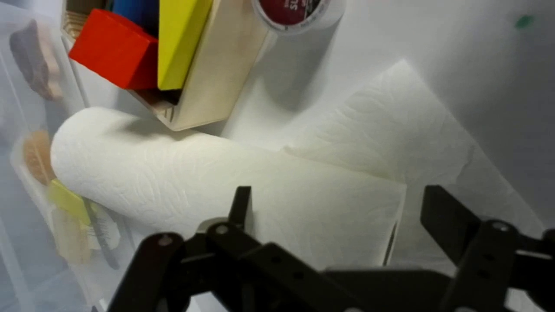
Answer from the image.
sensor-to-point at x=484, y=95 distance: 18.3 cm
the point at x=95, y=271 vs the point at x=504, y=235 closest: The point at x=504, y=235
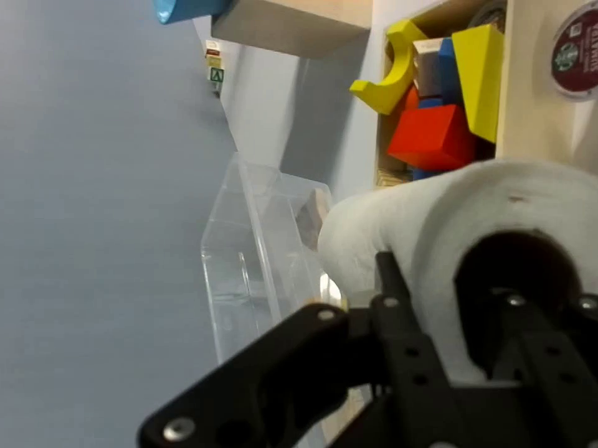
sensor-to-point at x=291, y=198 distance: 51.1 cm
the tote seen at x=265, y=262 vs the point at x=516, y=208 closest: The point at x=516, y=208
